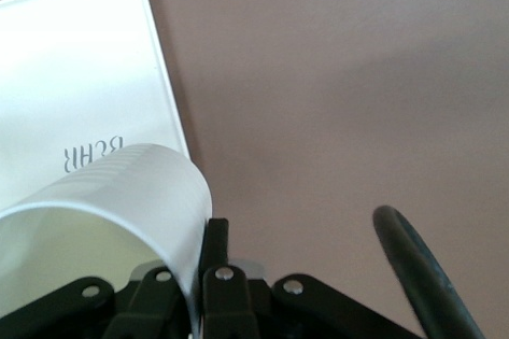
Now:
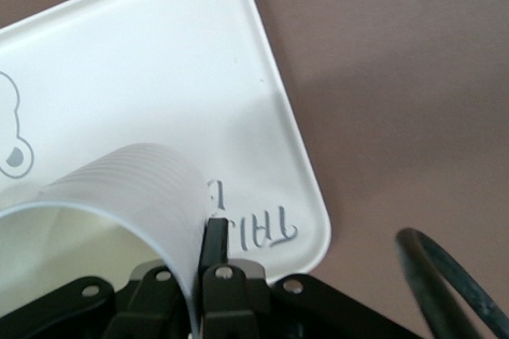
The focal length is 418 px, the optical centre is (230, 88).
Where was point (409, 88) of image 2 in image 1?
[255, 84]
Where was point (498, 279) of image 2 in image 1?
[303, 218]
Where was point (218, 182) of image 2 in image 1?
[120, 138]
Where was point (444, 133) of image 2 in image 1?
[276, 117]
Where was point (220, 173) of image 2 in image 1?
[120, 132]
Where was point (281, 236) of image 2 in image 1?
hidden
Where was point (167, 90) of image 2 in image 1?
[86, 69]
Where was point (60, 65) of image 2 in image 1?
[8, 42]
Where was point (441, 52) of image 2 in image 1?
[279, 60]
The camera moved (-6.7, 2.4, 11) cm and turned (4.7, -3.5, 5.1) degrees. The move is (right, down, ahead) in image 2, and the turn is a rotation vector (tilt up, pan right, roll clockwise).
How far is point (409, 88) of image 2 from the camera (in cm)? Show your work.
In image 1: (255, 84)
Lens distortion: small
Corrected for the turn = (255, 84) rotated by (-4.7, 3.5, -5.1) degrees = (282, 115)
Shift in x = 282 - 409 = -127 px
Pixels from centre = 282 - 230 = 52 px
Depth = (focal length · move right - pixels from centre · move ahead) / shift = (418 · (-6.7) - 52 · 11) / (-127) = (-2800.6 - 572) / (-127) = -3372.6 / (-127) = 26.6 cm
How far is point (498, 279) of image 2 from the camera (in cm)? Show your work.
In image 1: (303, 218)
Lens distortion: small
Corrected for the turn = (303, 218) rotated by (-4.7, 3.5, -5.1) degrees = (346, 250)
Shift in x = 346 - 498 = -152 px
Pixels from centre = 346 - 230 = 116 px
Depth = (focal length · move right - pixels from centre · move ahead) / shift = (418 · (-6.7) - 116 · 11) / (-152) = (-2800.6 - 1276) / (-152) = -4076.6 / (-152) = 26.8 cm
